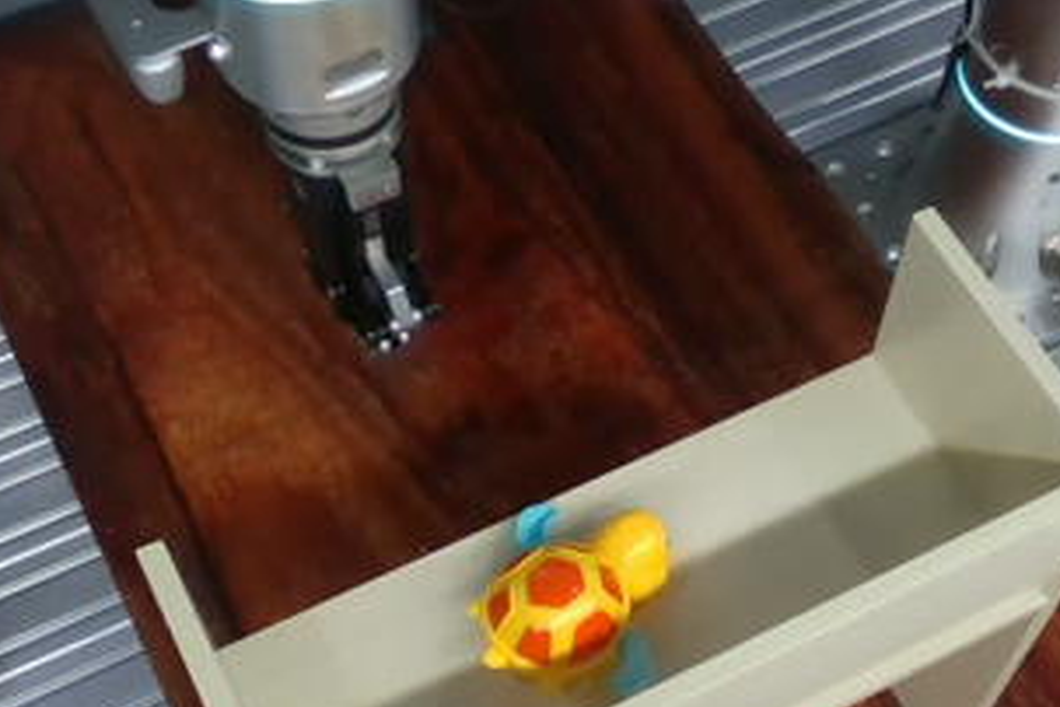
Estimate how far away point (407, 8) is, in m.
0.733
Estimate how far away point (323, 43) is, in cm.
70.5
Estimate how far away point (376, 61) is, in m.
0.730
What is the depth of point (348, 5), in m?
0.698
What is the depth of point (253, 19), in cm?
70.1
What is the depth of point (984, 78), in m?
1.065
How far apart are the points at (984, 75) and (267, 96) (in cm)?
52.6
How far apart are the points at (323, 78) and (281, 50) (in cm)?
2.4
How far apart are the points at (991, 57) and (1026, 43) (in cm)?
3.5
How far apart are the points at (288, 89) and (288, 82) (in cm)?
0.5
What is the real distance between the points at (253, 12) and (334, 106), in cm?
5.7
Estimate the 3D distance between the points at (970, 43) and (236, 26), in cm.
55.0
